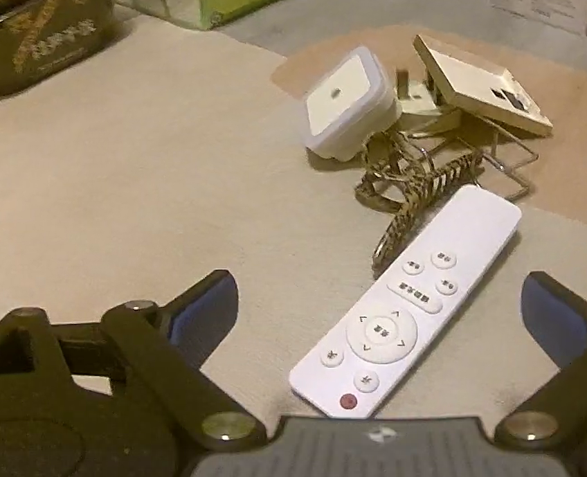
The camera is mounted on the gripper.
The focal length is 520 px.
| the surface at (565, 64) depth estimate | 38.4 cm |
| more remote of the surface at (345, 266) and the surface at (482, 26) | the surface at (482, 26) |
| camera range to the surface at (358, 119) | 29.6 cm |
